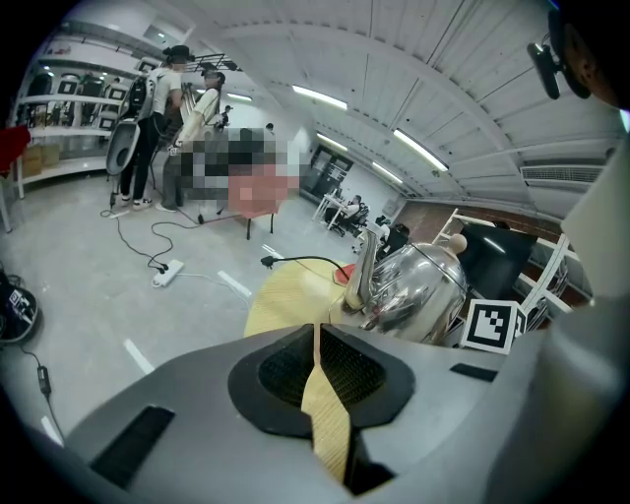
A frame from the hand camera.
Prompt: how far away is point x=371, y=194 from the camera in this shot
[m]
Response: 4.967

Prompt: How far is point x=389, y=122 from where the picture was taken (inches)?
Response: 94.9

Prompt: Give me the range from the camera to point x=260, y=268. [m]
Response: 1.369

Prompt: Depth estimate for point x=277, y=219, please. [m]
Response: 2.621

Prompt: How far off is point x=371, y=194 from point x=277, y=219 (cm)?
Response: 385.3

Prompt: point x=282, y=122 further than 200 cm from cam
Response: yes

